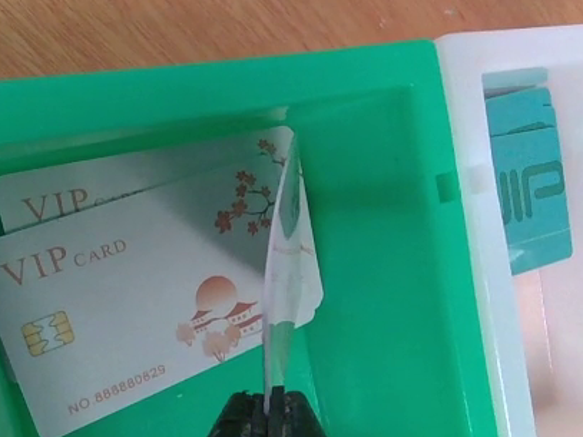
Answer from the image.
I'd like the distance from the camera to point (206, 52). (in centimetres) The scene depth at point (206, 52) is 18.9 cm.
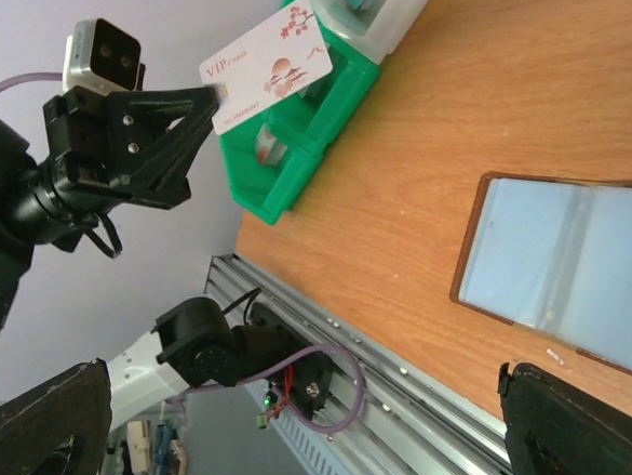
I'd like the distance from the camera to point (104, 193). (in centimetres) The scene depth at point (104, 193) is 27.8 cm.
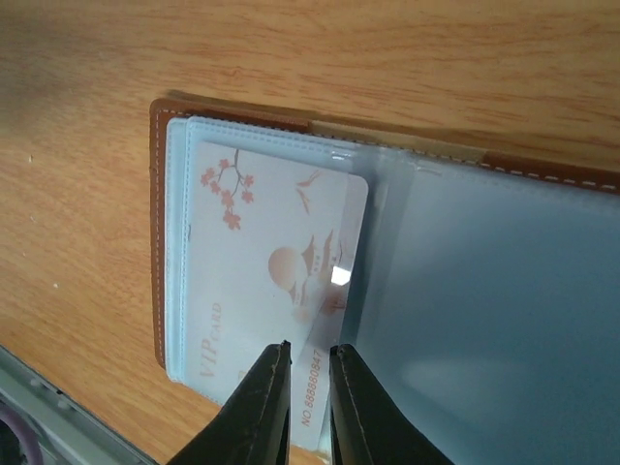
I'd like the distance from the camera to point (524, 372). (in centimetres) The scene depth at point (524, 372) is 7.2 cm.
